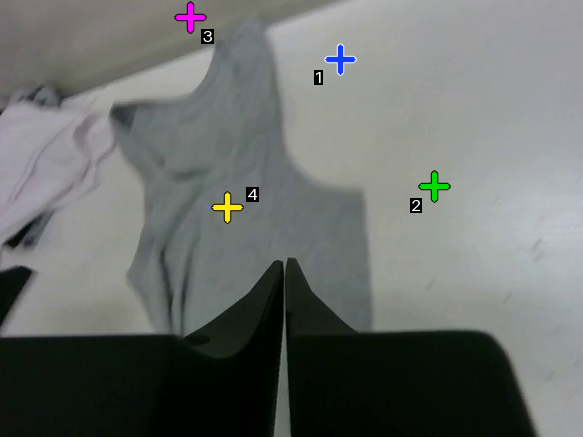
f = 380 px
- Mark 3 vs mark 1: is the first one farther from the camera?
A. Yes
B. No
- A
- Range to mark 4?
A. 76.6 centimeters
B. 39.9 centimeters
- B
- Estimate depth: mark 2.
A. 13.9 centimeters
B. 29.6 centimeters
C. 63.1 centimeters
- B
